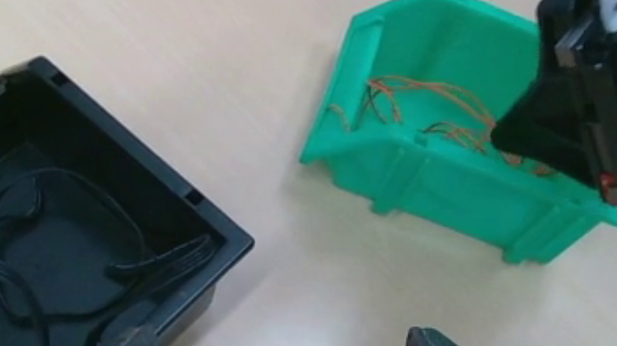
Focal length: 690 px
Which way must the camera pan, right or left, for the black plastic bin seen at (18, 218) to leave the frame without ever passing the middle?
Answer: right
Which side of the image, right or left, is nearer to the green plastic bin seen at (436, 34)?
Answer: right
In photo terms, if a rope tied to the green plastic bin seen at (436, 34) is pulled rightwards, does the green plastic bin seen at (436, 34) move away from the centre or toward the centre?
Answer: away from the centre
